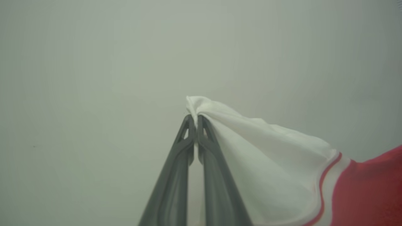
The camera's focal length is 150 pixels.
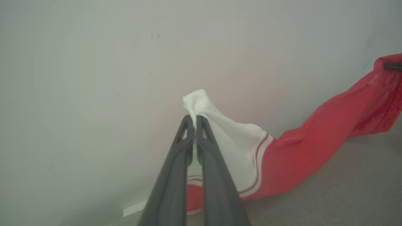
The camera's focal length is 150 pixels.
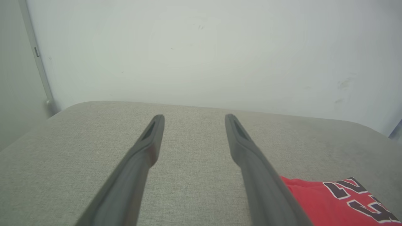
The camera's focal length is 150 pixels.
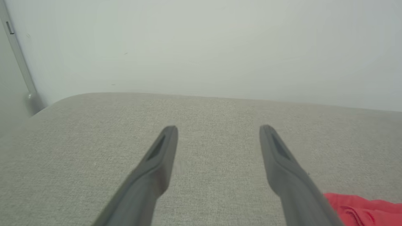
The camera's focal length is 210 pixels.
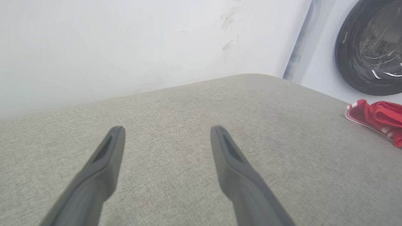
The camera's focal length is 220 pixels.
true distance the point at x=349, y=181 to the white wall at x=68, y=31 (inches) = 20.3
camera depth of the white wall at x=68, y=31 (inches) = 16.3
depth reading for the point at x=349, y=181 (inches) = 9.9
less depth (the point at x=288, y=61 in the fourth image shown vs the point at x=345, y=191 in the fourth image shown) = point at x=345, y=191 in the fourth image shown
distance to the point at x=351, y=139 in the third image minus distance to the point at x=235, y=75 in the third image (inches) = -9.8
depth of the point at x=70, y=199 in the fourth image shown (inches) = 9.6
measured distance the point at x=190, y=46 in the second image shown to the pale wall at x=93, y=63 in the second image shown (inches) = 7.6
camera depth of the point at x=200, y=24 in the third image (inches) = 23.4
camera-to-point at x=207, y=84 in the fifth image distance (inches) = 19.2
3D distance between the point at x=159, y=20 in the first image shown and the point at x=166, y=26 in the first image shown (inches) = 0.9
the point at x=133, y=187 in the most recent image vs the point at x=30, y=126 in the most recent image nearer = point at x=133, y=187 in the most recent image
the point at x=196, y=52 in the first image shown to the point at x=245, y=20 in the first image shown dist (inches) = 5.5
